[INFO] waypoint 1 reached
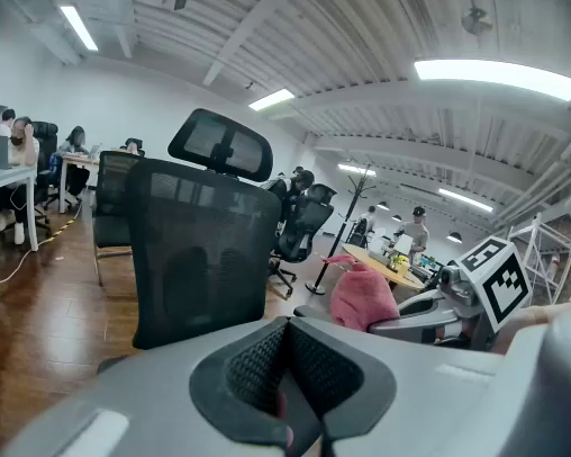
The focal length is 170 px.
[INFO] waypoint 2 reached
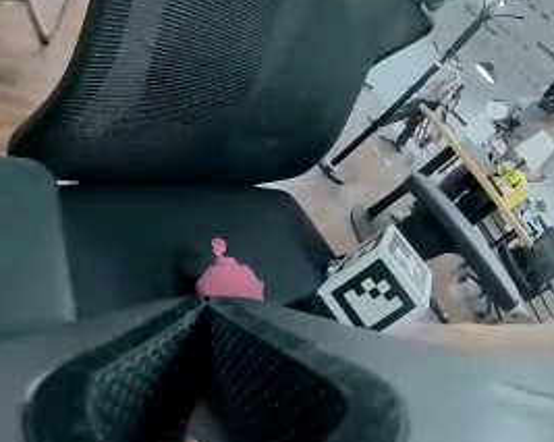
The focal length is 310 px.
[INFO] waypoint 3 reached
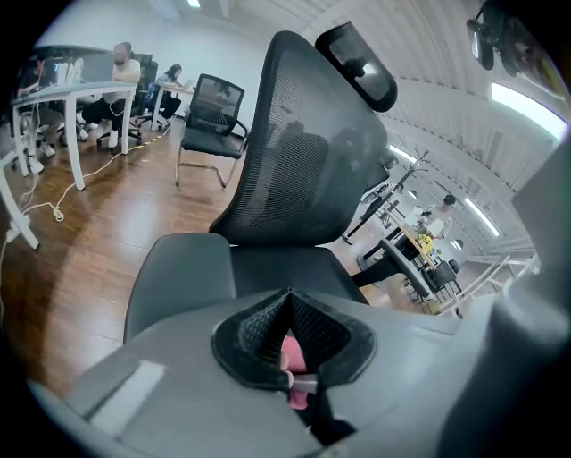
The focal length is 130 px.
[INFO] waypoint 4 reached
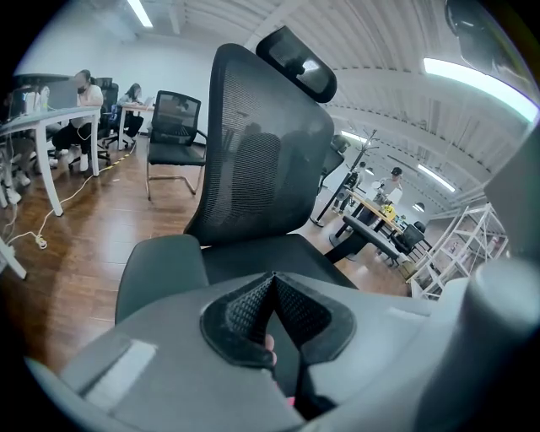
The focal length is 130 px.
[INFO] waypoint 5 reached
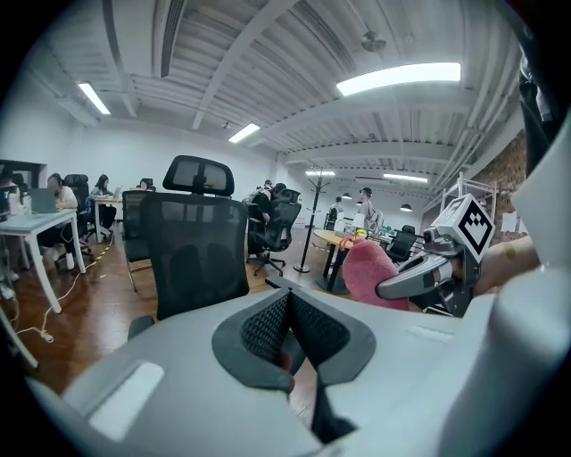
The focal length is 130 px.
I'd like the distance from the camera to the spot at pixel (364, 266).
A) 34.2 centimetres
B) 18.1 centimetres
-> B
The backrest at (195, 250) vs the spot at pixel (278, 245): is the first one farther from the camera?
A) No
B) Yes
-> A
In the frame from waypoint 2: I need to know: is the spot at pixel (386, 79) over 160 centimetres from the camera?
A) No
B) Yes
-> B
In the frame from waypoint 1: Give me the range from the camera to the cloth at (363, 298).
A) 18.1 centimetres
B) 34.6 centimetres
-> A
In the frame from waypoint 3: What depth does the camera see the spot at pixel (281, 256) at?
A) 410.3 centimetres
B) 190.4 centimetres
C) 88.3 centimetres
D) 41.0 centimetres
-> D
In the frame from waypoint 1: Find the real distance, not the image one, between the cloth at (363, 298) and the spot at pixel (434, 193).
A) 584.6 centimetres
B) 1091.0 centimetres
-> A
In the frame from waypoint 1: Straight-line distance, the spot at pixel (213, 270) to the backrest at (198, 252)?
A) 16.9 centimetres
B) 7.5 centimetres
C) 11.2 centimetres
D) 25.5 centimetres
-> B
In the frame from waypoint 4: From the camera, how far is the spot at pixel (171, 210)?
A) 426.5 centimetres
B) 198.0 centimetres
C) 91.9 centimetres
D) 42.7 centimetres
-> C
